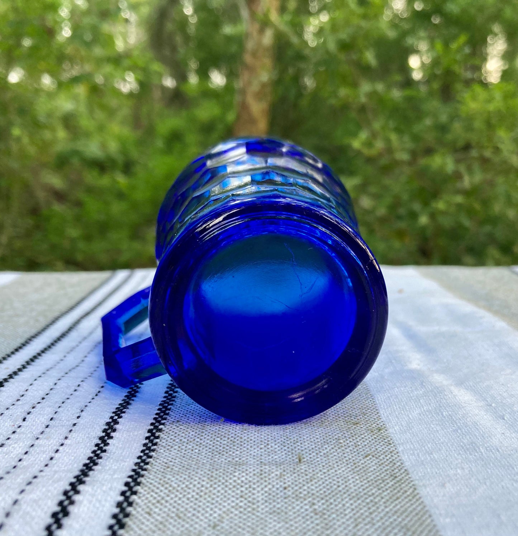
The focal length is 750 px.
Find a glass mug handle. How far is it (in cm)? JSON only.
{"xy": [133, 353], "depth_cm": 28.6}
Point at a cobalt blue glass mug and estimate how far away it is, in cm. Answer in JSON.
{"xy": [254, 288], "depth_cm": 26.4}
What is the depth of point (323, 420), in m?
0.272
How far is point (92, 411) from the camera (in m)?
0.278
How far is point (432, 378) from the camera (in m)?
0.305
